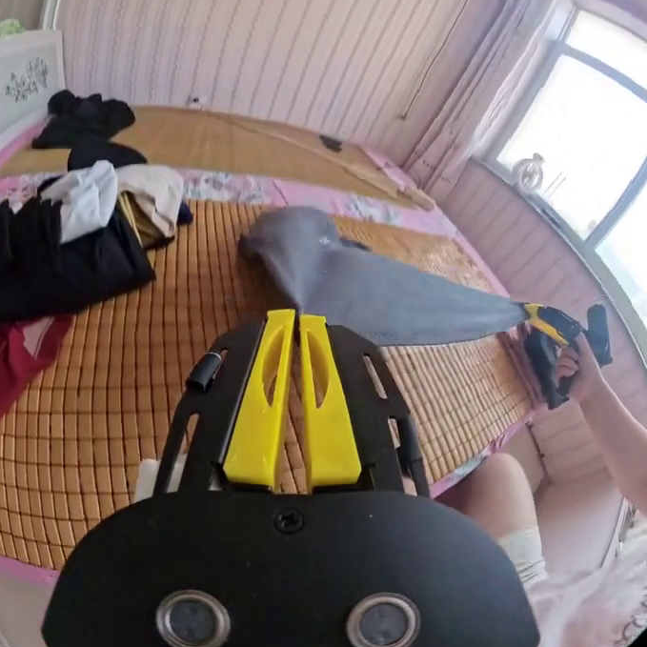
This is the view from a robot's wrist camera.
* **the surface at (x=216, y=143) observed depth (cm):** 89.1
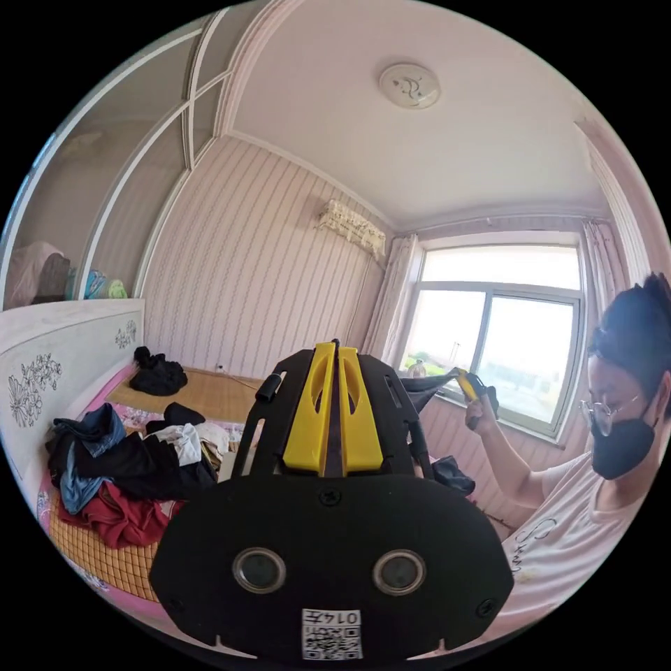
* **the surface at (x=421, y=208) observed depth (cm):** 204.1
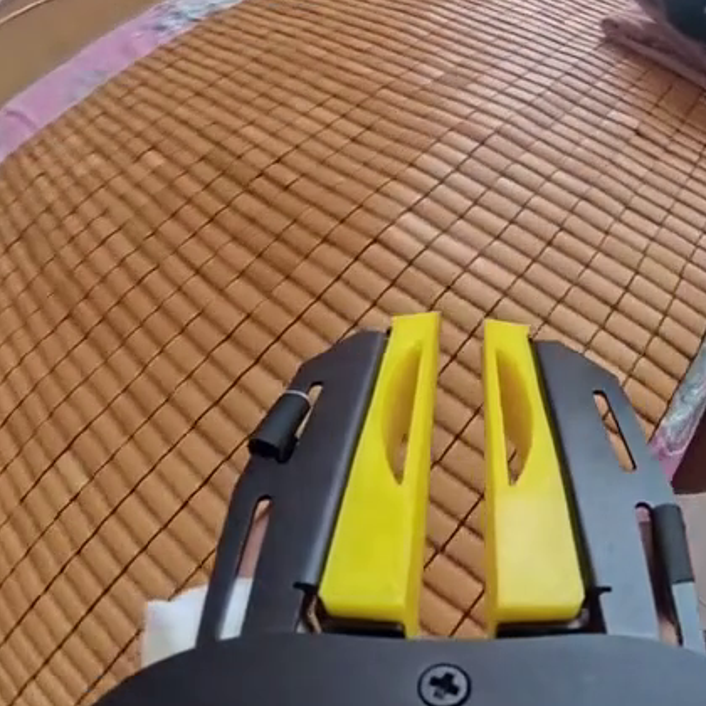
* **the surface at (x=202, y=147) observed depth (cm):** 47.9
